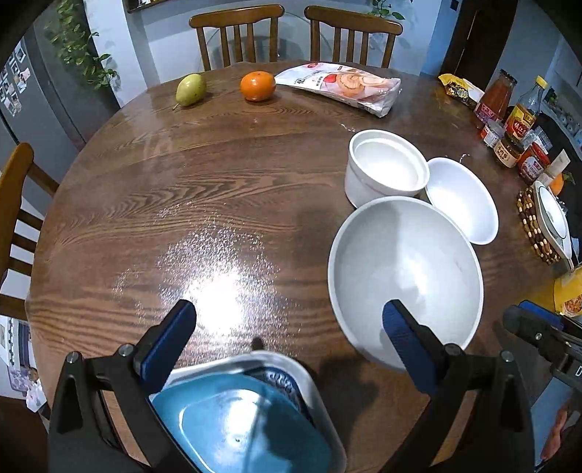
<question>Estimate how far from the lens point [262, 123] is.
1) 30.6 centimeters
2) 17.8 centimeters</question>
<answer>1</answer>
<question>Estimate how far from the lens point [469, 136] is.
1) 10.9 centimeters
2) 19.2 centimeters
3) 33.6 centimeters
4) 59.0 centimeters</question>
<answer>3</answer>
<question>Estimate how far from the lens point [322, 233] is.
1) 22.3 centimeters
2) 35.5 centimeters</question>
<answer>1</answer>
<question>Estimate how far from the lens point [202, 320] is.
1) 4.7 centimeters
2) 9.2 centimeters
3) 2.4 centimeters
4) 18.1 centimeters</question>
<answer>4</answer>
